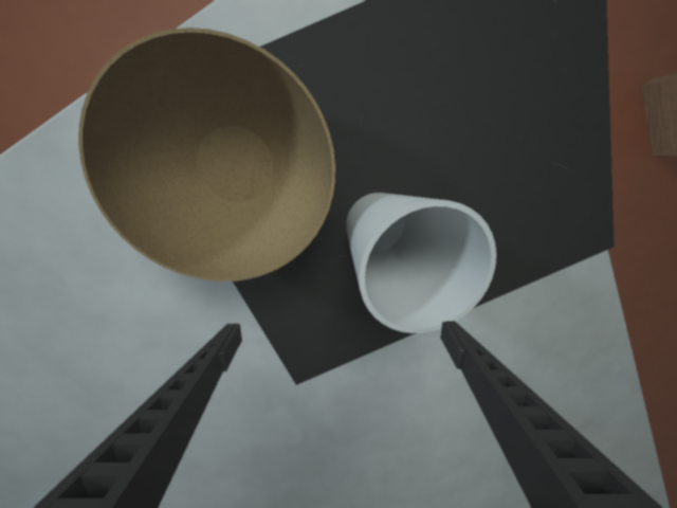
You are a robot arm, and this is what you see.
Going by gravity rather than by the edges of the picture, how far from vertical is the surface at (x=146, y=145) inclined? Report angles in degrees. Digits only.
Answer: 38
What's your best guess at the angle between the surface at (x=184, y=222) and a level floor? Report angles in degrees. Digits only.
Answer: 51
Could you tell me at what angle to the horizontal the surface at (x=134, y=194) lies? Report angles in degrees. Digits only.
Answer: 65
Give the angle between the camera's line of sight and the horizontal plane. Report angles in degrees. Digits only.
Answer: 68
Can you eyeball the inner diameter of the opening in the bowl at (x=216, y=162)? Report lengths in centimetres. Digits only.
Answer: 13.7
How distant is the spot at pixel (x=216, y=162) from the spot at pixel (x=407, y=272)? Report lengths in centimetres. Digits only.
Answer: 17.4
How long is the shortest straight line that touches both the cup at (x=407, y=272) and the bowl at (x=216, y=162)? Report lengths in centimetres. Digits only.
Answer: 2.3
